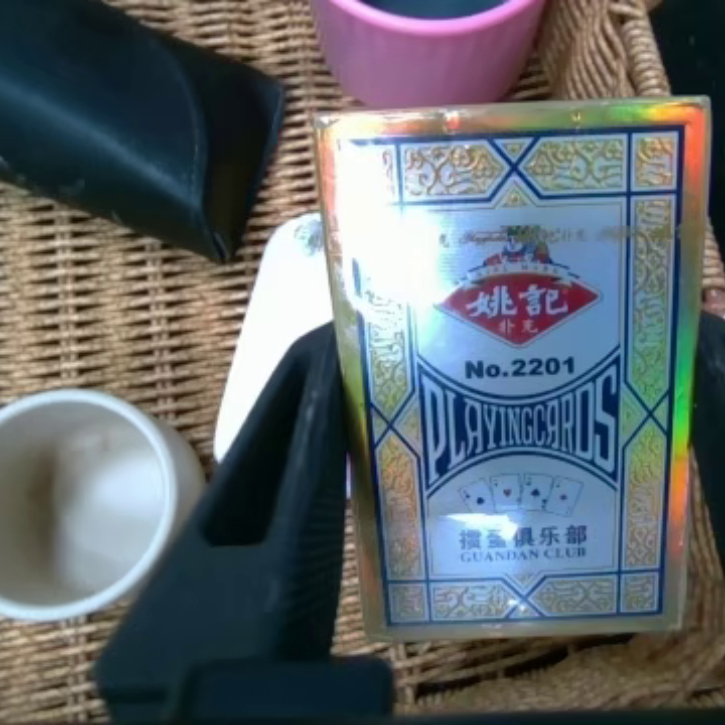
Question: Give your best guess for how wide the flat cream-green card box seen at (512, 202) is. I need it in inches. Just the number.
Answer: 2.3

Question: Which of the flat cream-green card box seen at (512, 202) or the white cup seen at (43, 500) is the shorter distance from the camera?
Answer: flat cream-green card box

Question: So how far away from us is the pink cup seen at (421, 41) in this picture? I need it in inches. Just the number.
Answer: 7.7

